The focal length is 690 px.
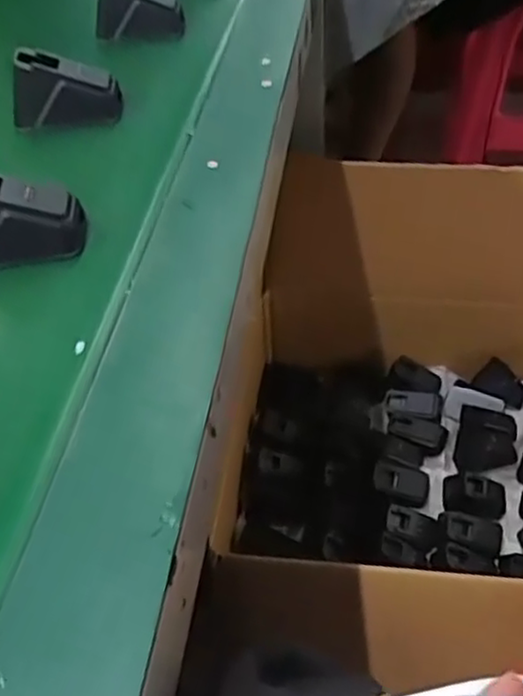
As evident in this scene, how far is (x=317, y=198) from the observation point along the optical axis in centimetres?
74.7

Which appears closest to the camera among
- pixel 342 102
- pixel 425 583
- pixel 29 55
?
pixel 29 55

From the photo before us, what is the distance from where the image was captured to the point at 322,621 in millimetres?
572

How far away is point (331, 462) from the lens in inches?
30.08

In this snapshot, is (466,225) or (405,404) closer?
(466,225)

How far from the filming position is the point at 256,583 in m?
0.587

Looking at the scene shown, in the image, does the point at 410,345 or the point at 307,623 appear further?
the point at 410,345

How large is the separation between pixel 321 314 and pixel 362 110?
1.090 meters

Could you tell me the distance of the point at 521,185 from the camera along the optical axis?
2.282 ft

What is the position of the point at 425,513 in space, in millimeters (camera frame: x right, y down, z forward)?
(182, 183, 752)

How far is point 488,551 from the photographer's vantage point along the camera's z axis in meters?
0.700

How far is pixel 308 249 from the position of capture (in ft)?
2.623

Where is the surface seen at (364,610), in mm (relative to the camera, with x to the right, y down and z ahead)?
(87, 221, 571)

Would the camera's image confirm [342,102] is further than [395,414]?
Yes

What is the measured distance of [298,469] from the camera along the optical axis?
77.8cm

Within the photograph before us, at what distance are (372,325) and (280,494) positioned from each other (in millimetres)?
241

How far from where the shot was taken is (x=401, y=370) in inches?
34.10

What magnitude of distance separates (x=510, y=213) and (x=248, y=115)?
36.6 cm

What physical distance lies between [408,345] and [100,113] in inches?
20.25

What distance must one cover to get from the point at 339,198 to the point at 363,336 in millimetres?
195

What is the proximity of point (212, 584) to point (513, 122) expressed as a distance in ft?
4.386

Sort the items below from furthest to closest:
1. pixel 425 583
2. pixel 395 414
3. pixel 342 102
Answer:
pixel 342 102
pixel 395 414
pixel 425 583

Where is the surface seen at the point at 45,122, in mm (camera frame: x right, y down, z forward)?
(-142, -148, 469)
